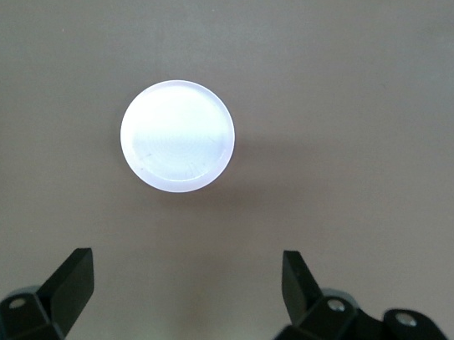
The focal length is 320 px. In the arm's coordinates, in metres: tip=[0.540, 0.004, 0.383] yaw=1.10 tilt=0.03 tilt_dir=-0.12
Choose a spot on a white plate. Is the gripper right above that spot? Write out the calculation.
White plate: at (177, 127)
Where the gripper would land: (200, 144)
Gap right in the picture ≈ -0.037 m
Gap up in the picture ≈ 0.028 m
Picture right, in the arm's axes = (cos(yaw), sin(yaw)) = (cos(1.10), sin(1.10)) = (0.454, 0.891)
Picture up, in the arm's axes = (-sin(yaw), cos(yaw)) = (-0.891, 0.454)
Move = gap right × picture right + gap up × picture up = -0.037 × (0.454, 0.891) + 0.028 × (-0.891, 0.454) = (-0.042, -0.020) m
Goal = tip + move = (0.540, 0.004) + (-0.042, -0.020) = (0.498, -0.016) m
Length of the move = √((-0.042)² + (-0.020)²) = 0.047 m
Lined up (within 0.02 m)? 0.047 ≥ 0.02, so no
